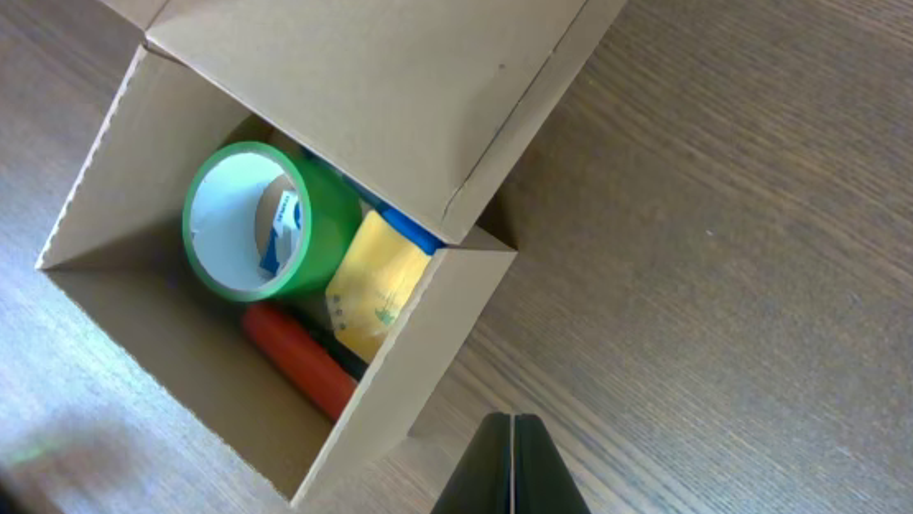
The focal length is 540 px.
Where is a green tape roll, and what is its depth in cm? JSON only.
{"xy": [247, 165], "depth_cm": 31.6}
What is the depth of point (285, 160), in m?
0.29
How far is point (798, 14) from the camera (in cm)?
26.8
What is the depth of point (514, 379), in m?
0.30
